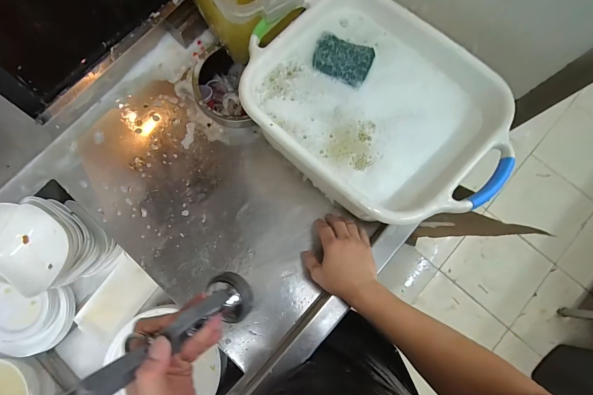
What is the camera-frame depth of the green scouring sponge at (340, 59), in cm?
51.6
